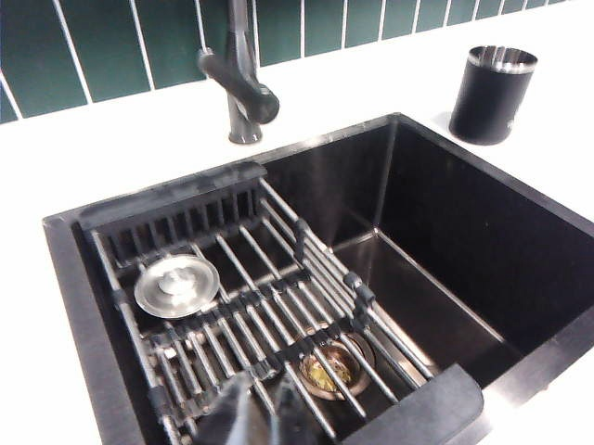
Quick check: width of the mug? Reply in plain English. I'd estimate 3.1 in.
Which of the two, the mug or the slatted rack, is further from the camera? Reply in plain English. The mug is further away.
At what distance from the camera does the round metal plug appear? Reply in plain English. It's 17.4 in away.
